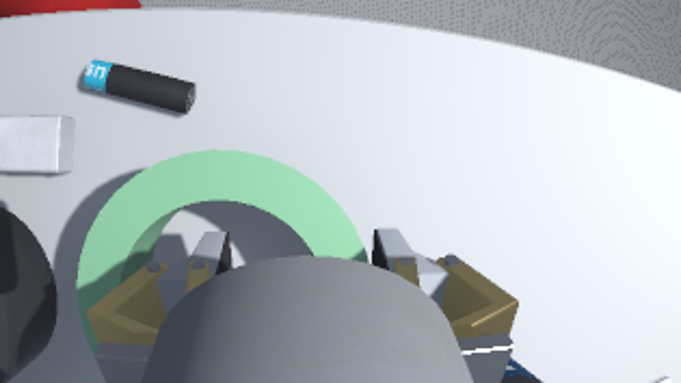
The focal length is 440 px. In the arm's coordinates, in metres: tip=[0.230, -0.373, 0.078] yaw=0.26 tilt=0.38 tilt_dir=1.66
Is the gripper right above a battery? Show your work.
Battery: at (141, 85)
Where the gripper would land: (295, 238)
Error right in the picture ≈ -0.065 m
Error up in the picture ≈ 0.069 m
Picture right, in the arm's axes = (cos(yaw), sin(yaw)) = (cos(0.26), sin(0.26)) = (0.966, 0.257)
Picture up, in the arm's axes = (-sin(yaw), cos(yaw)) = (-0.257, 0.966)
Move = error right × picture right + error up × picture up = -0.065 × (0.966, 0.257) + 0.069 × (-0.257, 0.966) = (-0.081, 0.050) m
New position = tip + move = (0.230, -0.373) + (-0.081, 0.050) = (0.149, -0.323) m
Length of the move = √((-0.081)² + 0.050²) = 0.095 m
Lined up (within 0.02 m)? 0.095 ≥ 0.02, so no
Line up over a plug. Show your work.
Plug: at (31, 143)
Where the gripper would land: (295, 238)
Error right in the picture ≈ -0.118 m
Error up in the picture ≈ 0.047 m
Picture right, in the arm's axes = (cos(yaw), sin(yaw)) = (cos(0.26), sin(0.26)) = (0.966, 0.257)
Picture up, in the arm's axes = (-sin(yaw), cos(yaw)) = (-0.257, 0.966)
Move = error right × picture right + error up × picture up = -0.118 × (0.966, 0.257) + 0.047 × (-0.257, 0.966) = (-0.126, 0.015) m
New position = tip + move = (0.230, -0.373) + (-0.126, 0.015) = (0.104, -0.358) m
Length of the move = √((-0.126)² + 0.015²) = 0.127 m
Lined up before moving (within 0.02 m)? 0.127 ≥ 0.02, so no
